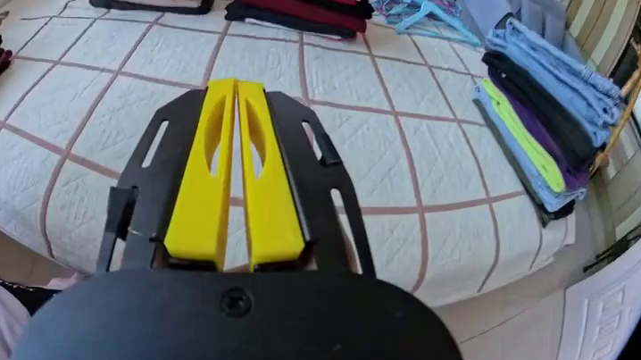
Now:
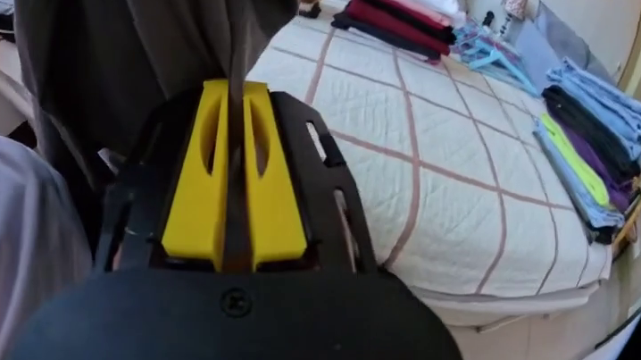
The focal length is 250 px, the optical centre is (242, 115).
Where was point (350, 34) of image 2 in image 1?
[247, 26]
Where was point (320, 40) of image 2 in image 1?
[209, 44]
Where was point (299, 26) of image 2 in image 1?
[184, 30]
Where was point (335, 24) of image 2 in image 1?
[229, 17]
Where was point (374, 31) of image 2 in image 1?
[275, 18]
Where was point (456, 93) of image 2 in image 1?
[376, 78]
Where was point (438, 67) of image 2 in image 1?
[356, 44]
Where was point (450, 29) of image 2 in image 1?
[365, 1]
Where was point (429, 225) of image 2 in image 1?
hidden
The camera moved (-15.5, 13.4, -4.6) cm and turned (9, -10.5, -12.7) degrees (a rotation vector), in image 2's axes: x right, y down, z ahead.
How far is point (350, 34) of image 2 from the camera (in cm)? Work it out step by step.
Match in image 1: (247, 26)
Lens distortion: too large to triangulate
Depth by eye: about 69.2 cm
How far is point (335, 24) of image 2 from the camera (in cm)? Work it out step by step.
Match in image 1: (229, 17)
Lens distortion: too large to triangulate
Depth by eye: about 72.5 cm
